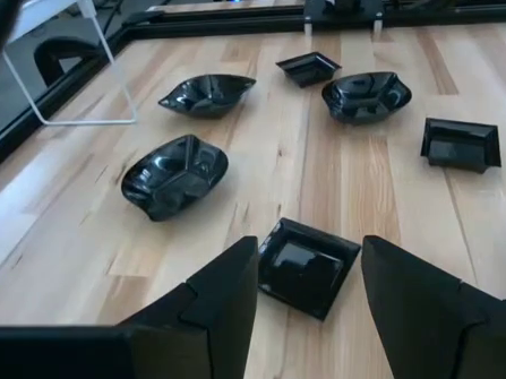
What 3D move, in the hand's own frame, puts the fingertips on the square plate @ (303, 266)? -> right: 0.7 cm; down: 7.7 cm; forward: 11.9 cm
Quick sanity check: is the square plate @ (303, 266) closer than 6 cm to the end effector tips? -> no
